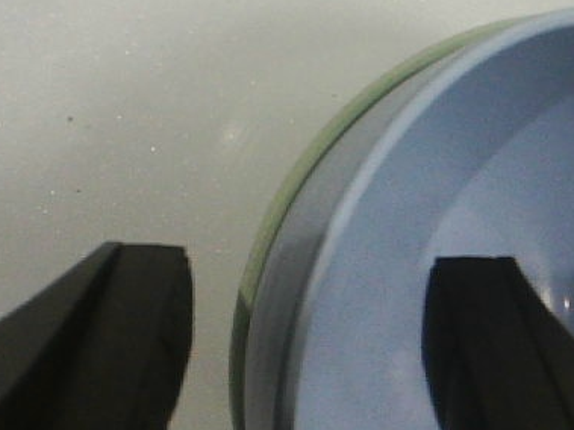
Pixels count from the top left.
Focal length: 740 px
I'd like the distance from the camera to point column 471, row 176. (in cm)
Answer:
Estimated at 18 cm.
What is the depth value of point column 46, row 171? (in cm)
Answer:
About 19 cm from the camera.
At what distance from the camera does point column 205, row 21 appear? (in cm)
Answer:
Roughly 19 cm.
Give me the depth of point column 285, row 29. (in cm)
Answer:
It's about 19 cm away.
Is it the case that point column 137, row 152 is closer to the camera than point column 452, row 409? Write 1 for yes and 0 for no.
Answer:
0
For this image, determine the depth of point column 103, row 403. (in cm)
Answer:
8 cm.
Judging from the image, how far is point column 46, row 171 from point column 285, row 29? (in cm)
Answer:
approx 7 cm
